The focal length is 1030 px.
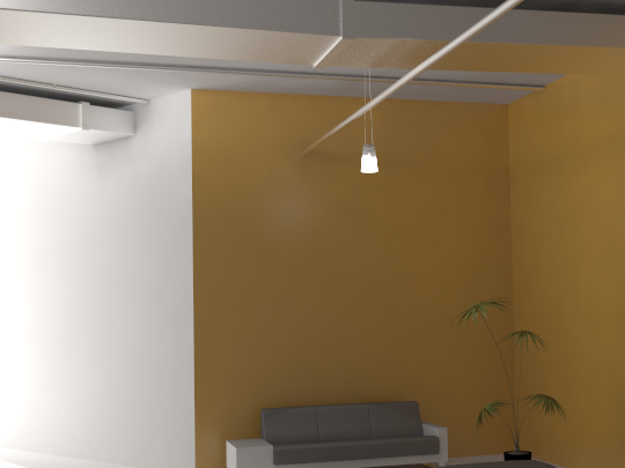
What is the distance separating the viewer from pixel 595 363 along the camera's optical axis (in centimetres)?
1083

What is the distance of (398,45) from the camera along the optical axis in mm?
8462

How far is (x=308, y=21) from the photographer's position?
8098mm

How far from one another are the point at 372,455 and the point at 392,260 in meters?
2.56

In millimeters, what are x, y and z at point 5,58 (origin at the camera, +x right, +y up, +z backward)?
(-3070, 1766, -10769)

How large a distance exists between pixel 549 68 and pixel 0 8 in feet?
15.6

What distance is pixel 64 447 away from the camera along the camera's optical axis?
14057mm

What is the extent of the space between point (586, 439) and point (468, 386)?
2.05 meters

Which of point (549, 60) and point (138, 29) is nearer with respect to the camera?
point (138, 29)

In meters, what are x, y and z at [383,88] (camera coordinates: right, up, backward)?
(0.85, 1.74, -12.25)

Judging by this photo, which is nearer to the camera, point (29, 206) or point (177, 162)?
point (177, 162)

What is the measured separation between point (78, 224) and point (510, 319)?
19.2 feet

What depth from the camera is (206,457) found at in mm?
11977

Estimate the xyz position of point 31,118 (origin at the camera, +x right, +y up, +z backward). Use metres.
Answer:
(-3.19, 1.32, -12.19)

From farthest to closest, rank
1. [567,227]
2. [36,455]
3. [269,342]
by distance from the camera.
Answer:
1. [36,455]
2. [269,342]
3. [567,227]

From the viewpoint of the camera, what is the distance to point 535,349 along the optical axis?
12320 mm

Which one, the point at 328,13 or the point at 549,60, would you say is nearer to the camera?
the point at 328,13

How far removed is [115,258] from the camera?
13.3 metres

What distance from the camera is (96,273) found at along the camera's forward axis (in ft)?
44.7

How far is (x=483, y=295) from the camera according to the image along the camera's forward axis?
12890mm

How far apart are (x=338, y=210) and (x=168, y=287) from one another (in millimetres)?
2226

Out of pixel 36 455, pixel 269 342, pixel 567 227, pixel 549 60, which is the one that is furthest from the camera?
pixel 36 455

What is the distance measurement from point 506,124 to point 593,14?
4.51 meters
